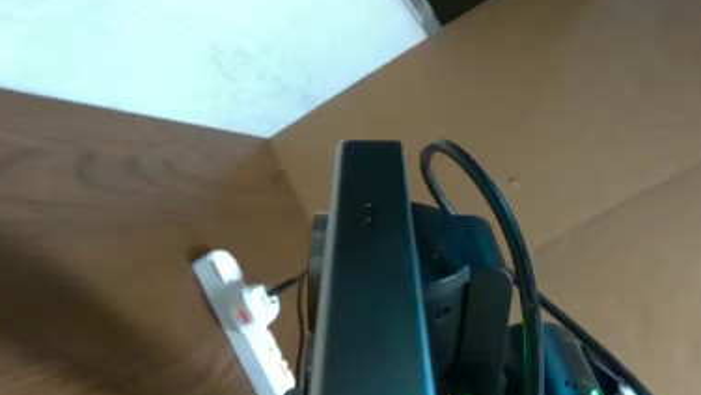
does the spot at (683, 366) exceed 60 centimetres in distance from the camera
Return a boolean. True
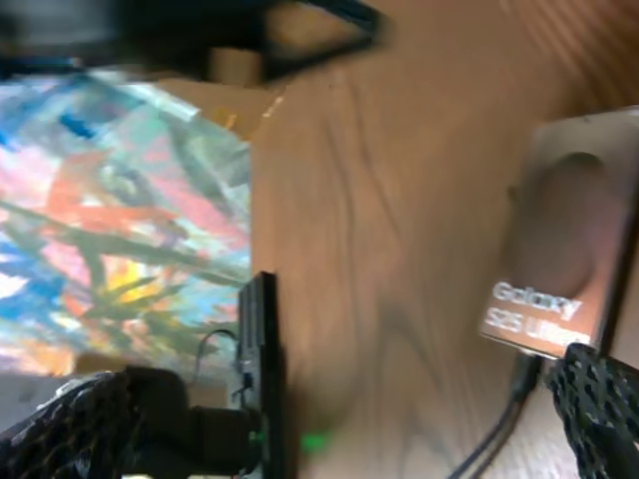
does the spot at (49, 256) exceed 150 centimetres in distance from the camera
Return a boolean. False
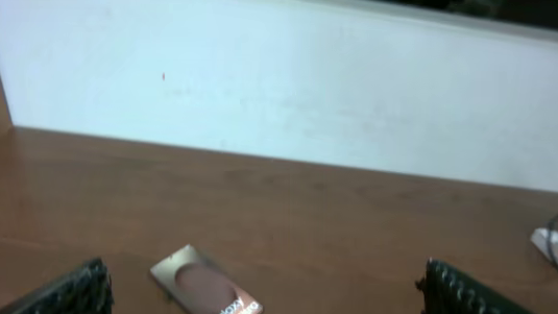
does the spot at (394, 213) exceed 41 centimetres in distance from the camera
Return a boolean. True
